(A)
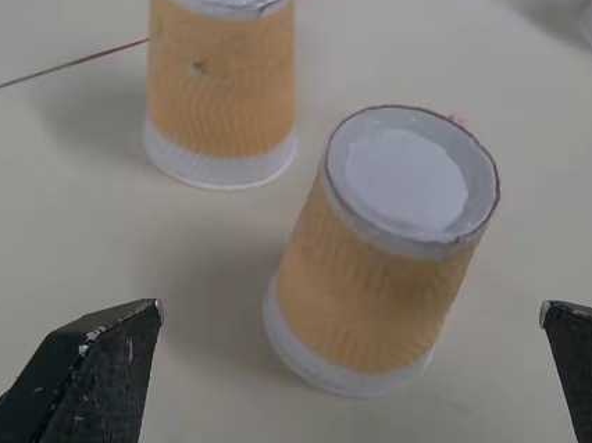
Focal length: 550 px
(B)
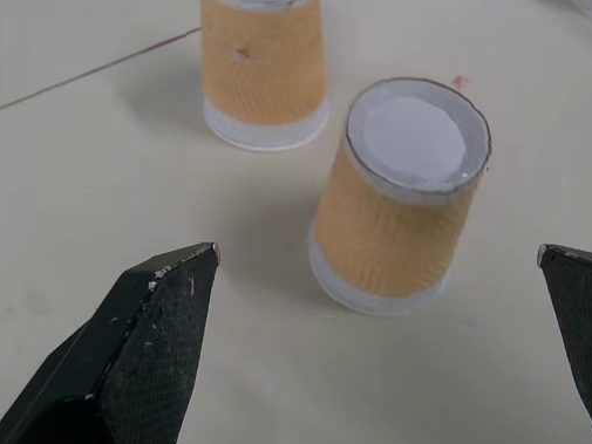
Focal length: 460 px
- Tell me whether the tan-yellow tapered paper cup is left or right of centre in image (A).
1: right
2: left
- 1
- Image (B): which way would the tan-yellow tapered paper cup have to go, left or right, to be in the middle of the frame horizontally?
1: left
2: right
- 1
